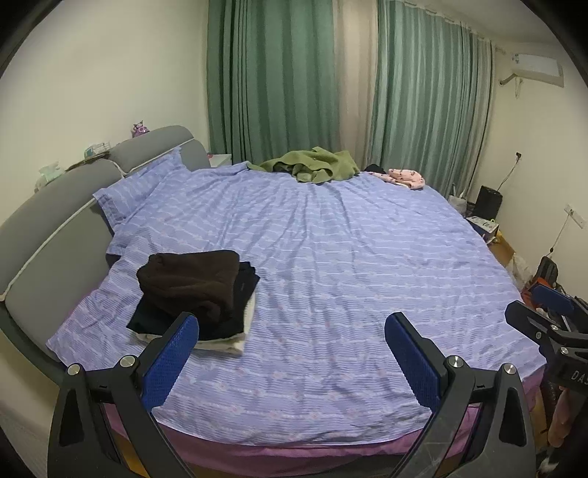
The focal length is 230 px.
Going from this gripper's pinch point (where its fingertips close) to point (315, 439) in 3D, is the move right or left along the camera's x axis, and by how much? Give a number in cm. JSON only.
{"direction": "right", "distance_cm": 5.1}

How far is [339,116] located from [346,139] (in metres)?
0.255

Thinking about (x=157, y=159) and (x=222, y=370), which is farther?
(x=157, y=159)

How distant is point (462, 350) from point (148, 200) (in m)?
1.383

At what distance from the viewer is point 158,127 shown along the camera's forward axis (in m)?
1.421

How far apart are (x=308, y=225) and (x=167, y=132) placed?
1263 millimetres

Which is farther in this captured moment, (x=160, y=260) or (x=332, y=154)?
(x=332, y=154)

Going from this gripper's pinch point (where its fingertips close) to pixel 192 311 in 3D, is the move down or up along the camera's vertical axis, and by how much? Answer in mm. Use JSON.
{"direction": "down", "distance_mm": 103}

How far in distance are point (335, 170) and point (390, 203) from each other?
44.6cm

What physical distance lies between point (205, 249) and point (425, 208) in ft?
4.080

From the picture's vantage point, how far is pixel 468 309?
23.33 inches

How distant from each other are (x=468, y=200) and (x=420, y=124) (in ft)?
4.132

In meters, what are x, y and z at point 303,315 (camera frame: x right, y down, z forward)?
(0.034, 0.182, 0.617)

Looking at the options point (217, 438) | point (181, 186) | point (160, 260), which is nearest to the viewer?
point (217, 438)

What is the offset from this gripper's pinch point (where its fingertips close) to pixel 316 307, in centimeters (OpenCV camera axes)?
(7.3, 12.9, 50.6)

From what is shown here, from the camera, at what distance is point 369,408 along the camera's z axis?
15.66 inches

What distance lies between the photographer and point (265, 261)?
77.6 centimetres

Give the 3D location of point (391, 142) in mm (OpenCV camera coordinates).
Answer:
(1076, -1156, 2069)

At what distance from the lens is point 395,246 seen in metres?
0.856

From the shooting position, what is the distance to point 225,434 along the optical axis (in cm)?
34.7

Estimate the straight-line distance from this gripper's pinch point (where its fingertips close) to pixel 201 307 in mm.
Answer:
391

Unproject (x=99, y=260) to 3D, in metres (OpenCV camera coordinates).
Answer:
(-0.793, 0.041, 0.682)

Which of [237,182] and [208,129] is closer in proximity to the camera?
[237,182]

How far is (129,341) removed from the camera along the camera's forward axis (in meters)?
0.487

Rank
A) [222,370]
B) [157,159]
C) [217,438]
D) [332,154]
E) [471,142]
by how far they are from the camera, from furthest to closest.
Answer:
[471,142] → [332,154] → [157,159] → [222,370] → [217,438]

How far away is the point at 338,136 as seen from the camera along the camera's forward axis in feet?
6.993

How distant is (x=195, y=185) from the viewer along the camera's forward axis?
1025 mm
